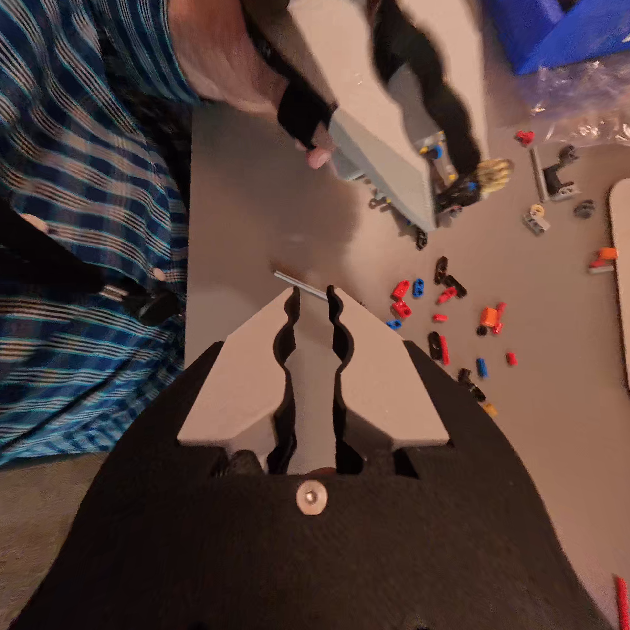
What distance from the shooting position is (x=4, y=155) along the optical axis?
119 mm

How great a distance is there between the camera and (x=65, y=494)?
2.661ft

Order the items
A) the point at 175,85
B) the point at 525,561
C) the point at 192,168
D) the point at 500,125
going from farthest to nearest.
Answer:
the point at 500,125 → the point at 192,168 → the point at 175,85 → the point at 525,561

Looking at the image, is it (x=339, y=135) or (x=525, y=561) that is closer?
(x=525, y=561)

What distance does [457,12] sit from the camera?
0.356 ft

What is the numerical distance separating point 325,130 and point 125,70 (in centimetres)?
17.9

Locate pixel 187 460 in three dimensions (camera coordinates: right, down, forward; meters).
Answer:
(-0.028, 0.032, 0.059)

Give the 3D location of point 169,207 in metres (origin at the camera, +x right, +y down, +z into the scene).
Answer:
(-0.114, -0.084, 0.207)

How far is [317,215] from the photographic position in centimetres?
22.6

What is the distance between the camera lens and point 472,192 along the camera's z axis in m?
0.110

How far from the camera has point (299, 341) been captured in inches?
8.25

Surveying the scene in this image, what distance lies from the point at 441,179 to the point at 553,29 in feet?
0.472

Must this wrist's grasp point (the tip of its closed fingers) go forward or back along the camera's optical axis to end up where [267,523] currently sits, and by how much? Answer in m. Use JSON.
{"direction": "back", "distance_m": 0.107}

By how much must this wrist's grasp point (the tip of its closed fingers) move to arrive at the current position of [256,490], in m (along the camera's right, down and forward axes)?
(-0.012, 0.048, -0.102)

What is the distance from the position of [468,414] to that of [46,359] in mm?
204

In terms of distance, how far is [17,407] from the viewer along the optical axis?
0.484 ft

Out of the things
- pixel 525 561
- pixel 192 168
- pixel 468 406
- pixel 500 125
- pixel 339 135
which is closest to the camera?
pixel 525 561

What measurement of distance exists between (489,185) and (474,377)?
0.550 ft

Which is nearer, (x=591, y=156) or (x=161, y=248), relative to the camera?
(x=161, y=248)

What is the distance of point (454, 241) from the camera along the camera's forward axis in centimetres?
23.7

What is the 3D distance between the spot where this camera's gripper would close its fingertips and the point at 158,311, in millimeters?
128

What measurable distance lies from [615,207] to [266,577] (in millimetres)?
395

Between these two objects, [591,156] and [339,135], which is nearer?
[339,135]

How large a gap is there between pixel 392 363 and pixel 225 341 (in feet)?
0.190

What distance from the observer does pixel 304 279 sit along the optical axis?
0.217 meters

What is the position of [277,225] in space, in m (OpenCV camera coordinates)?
(-0.031, -0.075, 0.221)

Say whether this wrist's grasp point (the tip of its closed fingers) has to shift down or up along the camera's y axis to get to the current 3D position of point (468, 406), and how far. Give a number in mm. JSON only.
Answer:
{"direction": "down", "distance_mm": 40}
